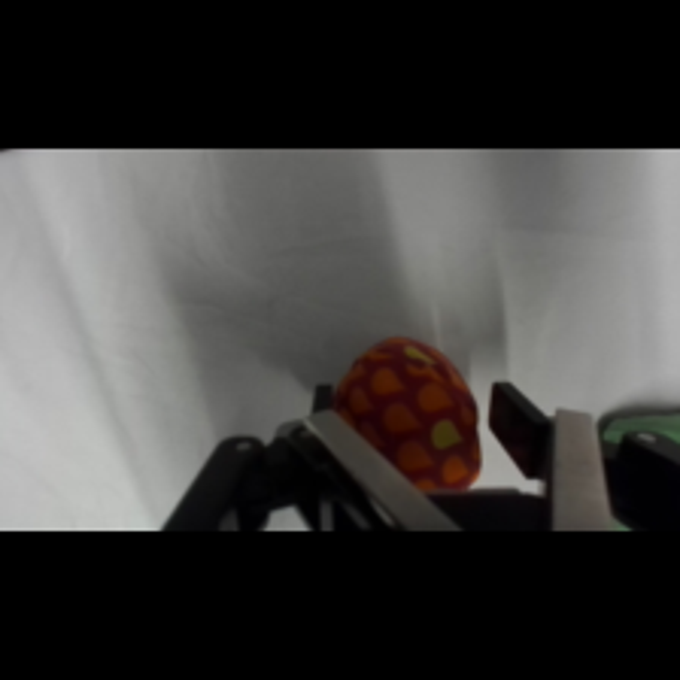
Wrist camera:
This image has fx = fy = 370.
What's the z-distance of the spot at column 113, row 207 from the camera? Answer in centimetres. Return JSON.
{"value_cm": 15.4}

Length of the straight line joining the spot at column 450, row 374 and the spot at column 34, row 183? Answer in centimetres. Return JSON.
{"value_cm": 18.4}

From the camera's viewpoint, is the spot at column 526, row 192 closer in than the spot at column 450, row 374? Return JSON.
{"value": false}

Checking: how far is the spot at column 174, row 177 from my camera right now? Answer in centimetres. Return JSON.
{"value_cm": 15.4}

